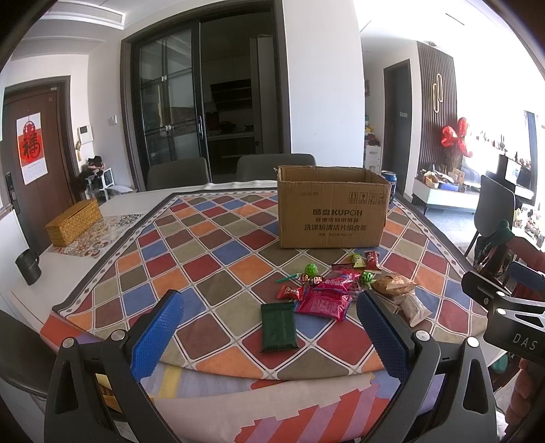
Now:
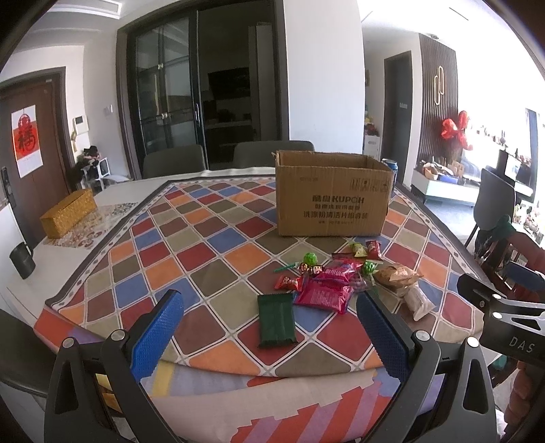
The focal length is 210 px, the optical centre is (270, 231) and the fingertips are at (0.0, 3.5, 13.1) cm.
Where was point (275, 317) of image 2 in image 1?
[277, 324]
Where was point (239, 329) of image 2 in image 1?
[243, 336]
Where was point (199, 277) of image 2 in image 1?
[204, 287]
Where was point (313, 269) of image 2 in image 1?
[313, 279]
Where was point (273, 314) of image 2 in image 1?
[275, 321]
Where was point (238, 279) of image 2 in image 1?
[243, 290]
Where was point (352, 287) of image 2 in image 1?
[351, 296]
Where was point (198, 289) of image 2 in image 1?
[204, 298]
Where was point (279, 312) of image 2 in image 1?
[281, 320]
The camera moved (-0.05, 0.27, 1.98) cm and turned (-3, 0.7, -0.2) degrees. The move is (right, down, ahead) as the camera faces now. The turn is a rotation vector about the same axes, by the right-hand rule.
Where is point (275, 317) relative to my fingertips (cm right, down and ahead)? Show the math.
In image 1: (277, 324)
Lens distortion: small
Corrected for the turn = (277, 324) rotated by (3, -0.7, 0.2) degrees = (274, 311)
Disparity in y = 311 - 317 = -6 px, too small to triangulate
Estimated depth ≈ 27.0 cm
Right of the camera ≈ 0.8 cm
Down from the camera ≈ 11.7 cm
Offset = (right, down, depth) - fingertips = (0.8, 11.7, 27.0) - (0.0, 3.5, 13.1) = (0.8, 8.2, 13.9) cm
Would the fingertips close on that exact spot? no
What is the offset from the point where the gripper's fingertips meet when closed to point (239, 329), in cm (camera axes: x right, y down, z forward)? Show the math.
In image 1: (243, 336)
Lens distortion: small
Corrected for the turn = (243, 336) rotated by (3, -0.7, 0.2) degrees = (241, 323)
Disparity in y = 323 - 329 = -6 px, too small to triangulate
Estimated depth ≈ 26.4 cm
Right of the camera ≈ -4.2 cm
Down from the camera ≈ 13.4 cm
Offset = (right, down, depth) - fingertips = (-4.2, 13.4, 26.4) - (0.0, 3.5, 13.1) = (-4.2, 9.9, 13.3) cm
Would the fingertips close on that exact spot? no
